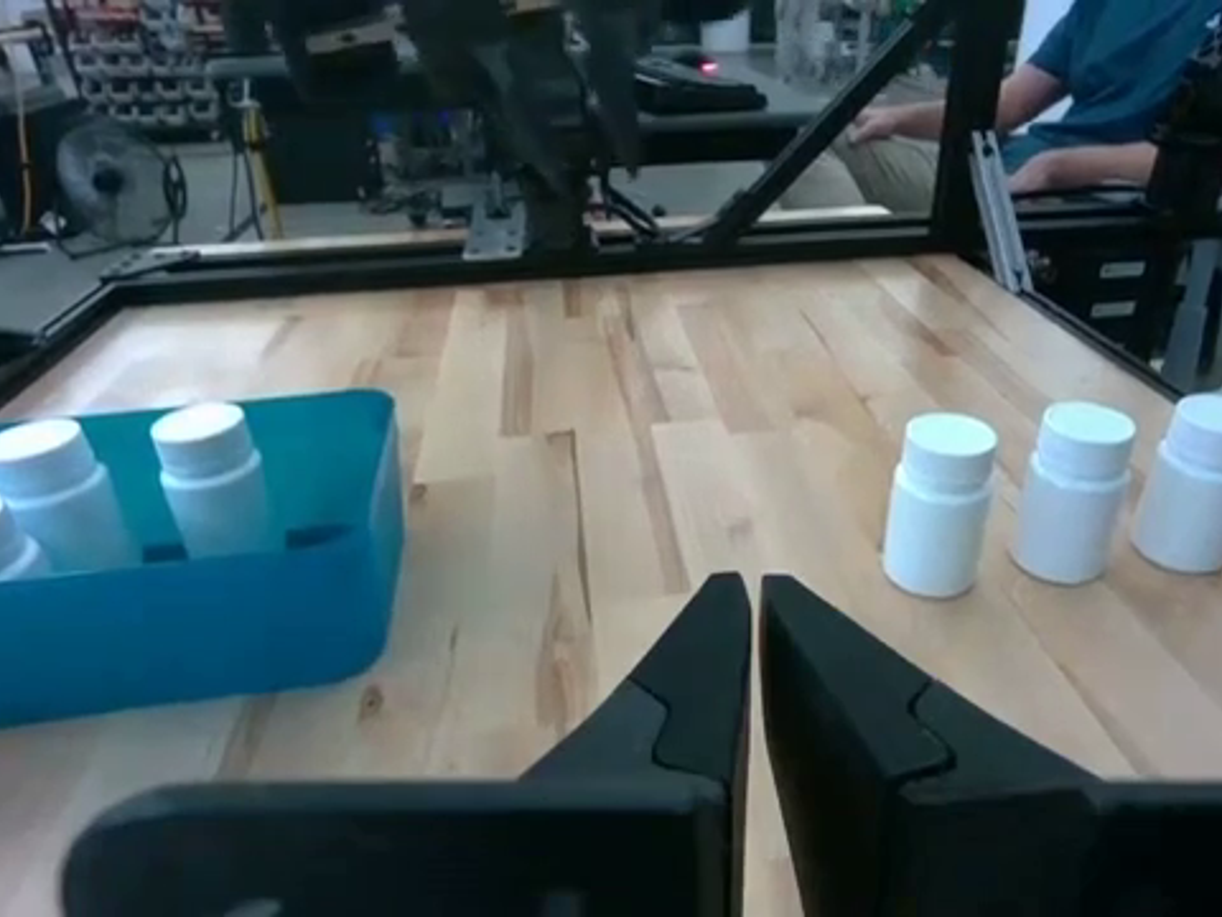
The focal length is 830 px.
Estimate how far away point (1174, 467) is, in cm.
34.9
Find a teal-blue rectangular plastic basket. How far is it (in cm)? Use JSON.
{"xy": [1, 653], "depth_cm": 27.3}
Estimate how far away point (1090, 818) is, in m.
0.04
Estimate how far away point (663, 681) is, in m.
0.07
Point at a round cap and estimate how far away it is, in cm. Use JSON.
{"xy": [953, 441], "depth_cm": 32.5}
